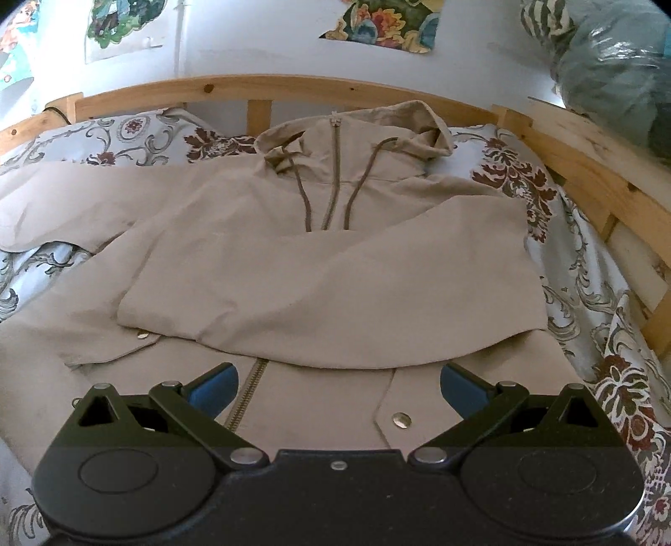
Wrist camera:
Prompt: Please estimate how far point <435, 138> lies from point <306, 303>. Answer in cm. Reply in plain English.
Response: The distance of point <435, 138> from point <306, 303> is about 32.7 cm.

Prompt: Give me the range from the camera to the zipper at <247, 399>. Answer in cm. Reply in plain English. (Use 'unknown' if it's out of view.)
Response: The depth at the zipper at <247, 399> is 22.9 cm.

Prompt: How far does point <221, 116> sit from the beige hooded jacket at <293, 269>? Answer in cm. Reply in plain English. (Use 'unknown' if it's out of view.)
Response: distance from the beige hooded jacket at <293, 269> to point <221, 116> is roughly 42.8 cm

